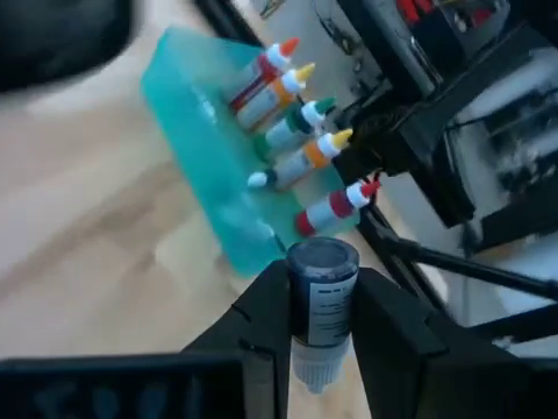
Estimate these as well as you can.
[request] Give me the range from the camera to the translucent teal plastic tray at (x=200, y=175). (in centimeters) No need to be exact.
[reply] 37cm.
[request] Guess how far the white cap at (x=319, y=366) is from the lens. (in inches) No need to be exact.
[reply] 4in.
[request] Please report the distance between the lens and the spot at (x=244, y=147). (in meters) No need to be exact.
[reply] 0.48m.
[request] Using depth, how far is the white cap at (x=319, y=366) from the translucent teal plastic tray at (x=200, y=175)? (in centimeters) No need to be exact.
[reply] 29cm.
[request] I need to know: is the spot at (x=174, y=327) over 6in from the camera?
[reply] Yep.
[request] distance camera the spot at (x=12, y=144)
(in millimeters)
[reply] 273mm.
